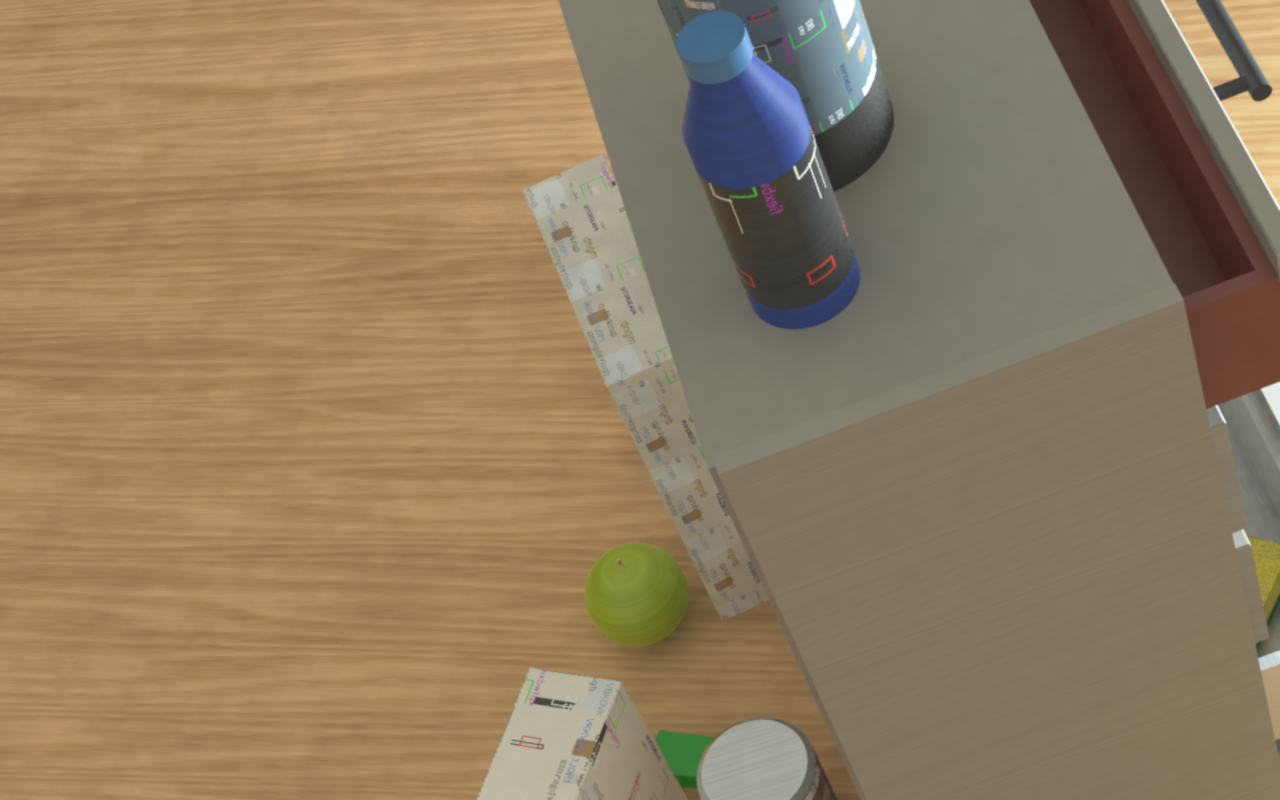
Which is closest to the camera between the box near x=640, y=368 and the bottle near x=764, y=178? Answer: The bottle.
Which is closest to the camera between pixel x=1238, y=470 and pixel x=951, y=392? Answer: Pixel x=951, y=392.
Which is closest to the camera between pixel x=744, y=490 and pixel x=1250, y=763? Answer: Pixel x=744, y=490.
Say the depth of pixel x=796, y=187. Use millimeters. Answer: Approximately 1142 mm.
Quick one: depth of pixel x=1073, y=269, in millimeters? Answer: That's 1183 mm.
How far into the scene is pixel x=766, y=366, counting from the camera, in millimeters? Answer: It's about 1201 mm away.
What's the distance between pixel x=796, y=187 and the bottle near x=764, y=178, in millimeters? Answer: They're about 19 mm apart.
